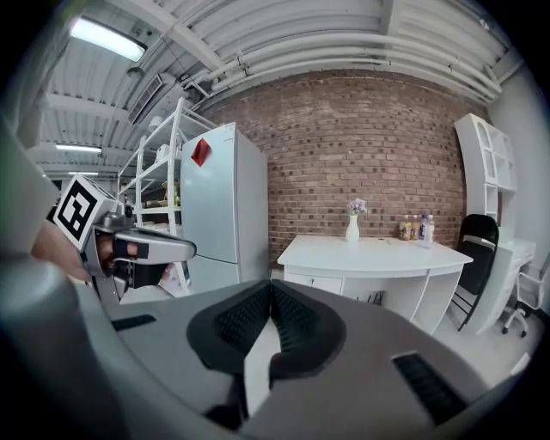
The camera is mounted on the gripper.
(1) Let me know the depth of the surface at (199,296).
Solution: 6.2 cm
(2) Estimate depth: the surface at (206,271).
Solution: 83.7 cm
(3) What's the camera depth reading for the surface at (216,256)?
Solution: 78.2 cm
(4) Roughly how much farther back than the surface at (255,293) is the surface at (347,150)?
Solution: 90.6 cm
(5) Of the two, the surface at (371,255) and the surface at (300,287), which one is farther back?
Solution: the surface at (371,255)
(6) how far away is the surface at (300,287) from the surface at (206,271)
Solution: 95.9 cm
(7) How far is the surface at (371,255) away from the surface at (347,150)?
Solution: 89.1 cm
